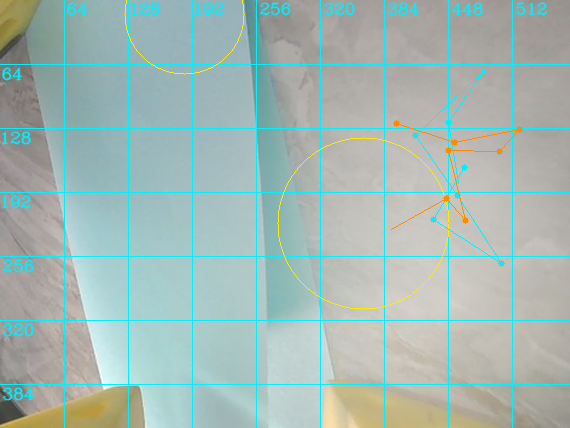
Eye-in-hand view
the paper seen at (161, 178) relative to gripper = Left 1.8 centimetres / up 3.1 centimetres / forward 4.7 centimetres.
